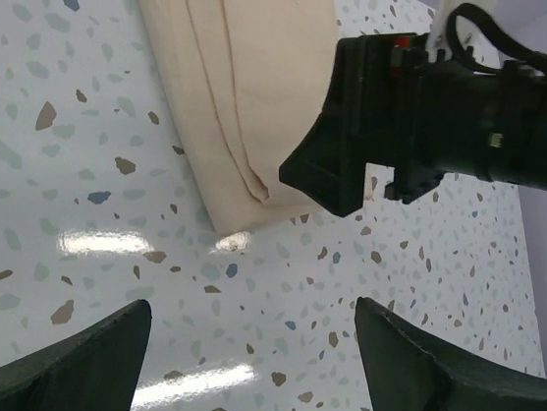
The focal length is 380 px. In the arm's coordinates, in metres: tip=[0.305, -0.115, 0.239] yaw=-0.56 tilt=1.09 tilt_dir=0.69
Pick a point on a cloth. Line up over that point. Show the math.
Cloth: at (245, 66)
Spot straight below the gripper: (129, 301)
Error right in the image ≈ 0.095 m
Error up in the image ≈ 0.242 m
Image right, in the arm's axes = (cos(yaw), sin(yaw)) = (cos(-0.56), sin(-0.56)) = (0.847, -0.531)
Image up, in the arm's axes = (-sin(yaw), cos(yaw)) = (0.531, 0.847)
Move = error right × image right + error up × image up = 0.095 × (0.847, -0.531) + 0.242 × (0.531, 0.847) = (0.209, 0.155) m
Target = tip + move = (0.305, -0.115) + (0.209, 0.155) = (0.514, 0.040) m
Distance to move = √(0.209² + 0.155²) = 0.260 m
Lined up before moving (within 0.02 m)? 0.260 ≥ 0.02, so no
